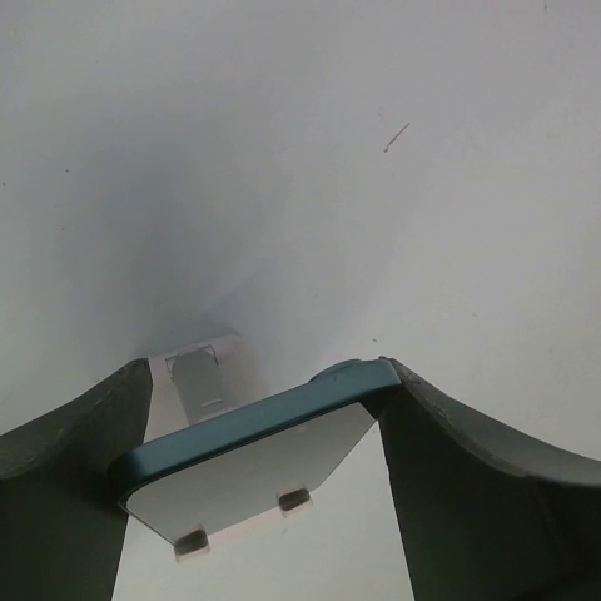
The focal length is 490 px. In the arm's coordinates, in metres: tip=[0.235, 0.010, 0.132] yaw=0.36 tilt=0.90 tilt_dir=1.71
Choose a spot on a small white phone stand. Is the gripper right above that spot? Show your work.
Small white phone stand: pixel (192, 376)
Going straight down, the gripper lands at: (262, 362)
Offset right in the image ~ -0.011 m
Offset up in the image ~ -0.020 m
Image right, in the arm's axes = (cos(yaw), sin(yaw)) = (cos(0.36), sin(0.36)) = (0.936, 0.352)
Image up, in the arm's axes = (-sin(yaw), cos(yaw)) = (-0.352, 0.936)
Move = offset right * image right + offset up * image up = -0.011 * (0.936, 0.352) + (-0.020) * (-0.352, 0.936) = (-0.003, -0.023) m
Target = tip + move = (0.235, 0.010) + (-0.003, -0.023) = (0.232, -0.013) m
Distance to move = sqrt((-0.003)**2 + (-0.023)**2) = 0.023 m
Lined up (within 0.02 m)? 0.023 >= 0.02, so no
